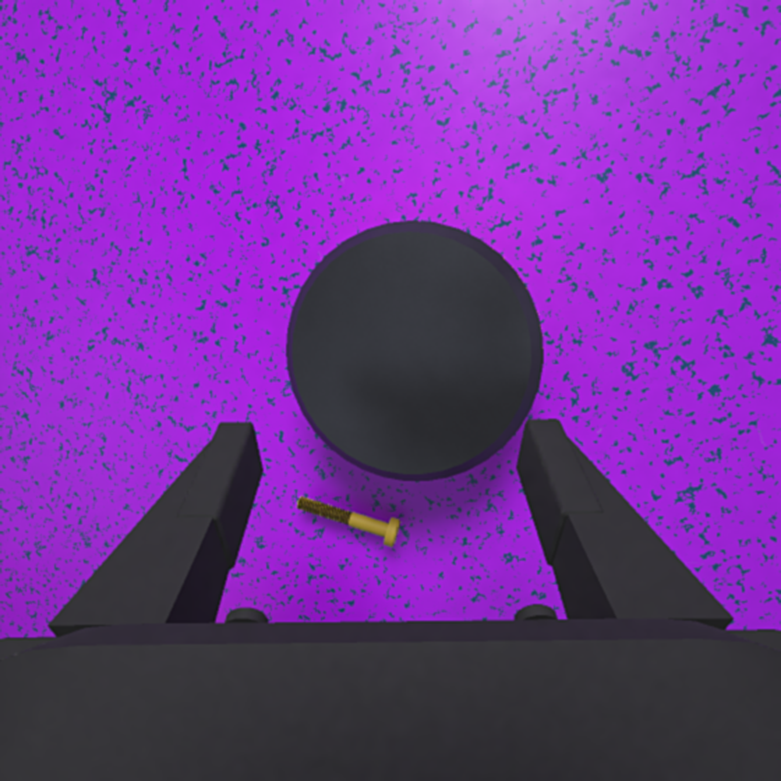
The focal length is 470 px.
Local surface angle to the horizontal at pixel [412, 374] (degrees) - 0 degrees
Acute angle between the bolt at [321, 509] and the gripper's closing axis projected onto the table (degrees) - 14 degrees
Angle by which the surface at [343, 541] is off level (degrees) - 0 degrees
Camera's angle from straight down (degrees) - 16 degrees
